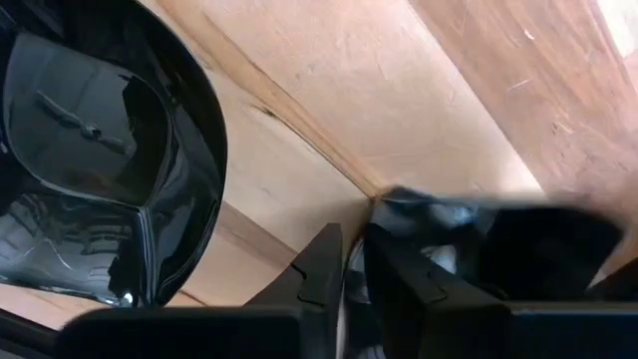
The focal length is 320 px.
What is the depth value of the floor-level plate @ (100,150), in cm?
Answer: 10.2 centimeters.
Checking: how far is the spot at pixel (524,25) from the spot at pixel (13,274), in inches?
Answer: 7.0 inches.
